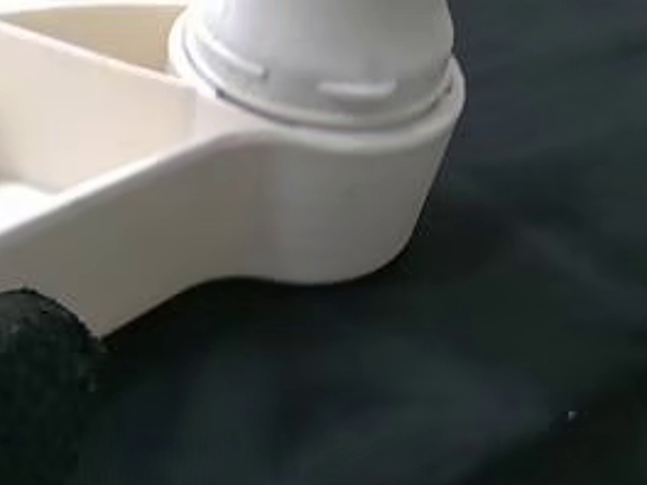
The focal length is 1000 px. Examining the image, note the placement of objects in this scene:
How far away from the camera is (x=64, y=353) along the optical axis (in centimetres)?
9.5

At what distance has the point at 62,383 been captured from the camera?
92 millimetres

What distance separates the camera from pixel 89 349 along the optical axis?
0.349 ft

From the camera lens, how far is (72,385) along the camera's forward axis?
95 millimetres

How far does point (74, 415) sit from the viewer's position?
96 millimetres

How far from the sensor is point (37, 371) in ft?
0.283

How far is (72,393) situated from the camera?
0.095m
